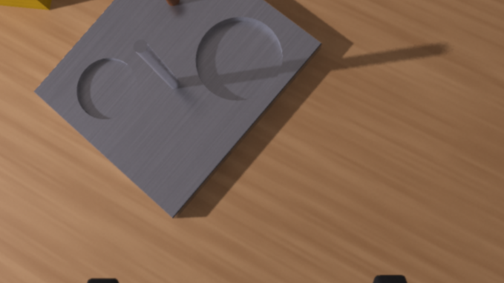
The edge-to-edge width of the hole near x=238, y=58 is 47 mm.
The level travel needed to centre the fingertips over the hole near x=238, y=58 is 104 mm.
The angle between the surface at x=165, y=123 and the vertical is 90°.
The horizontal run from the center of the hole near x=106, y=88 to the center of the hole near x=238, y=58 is 75 mm.
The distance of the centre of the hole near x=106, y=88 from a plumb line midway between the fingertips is 124 mm.
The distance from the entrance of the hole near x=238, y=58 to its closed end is 5 mm.
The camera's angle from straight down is 10°.
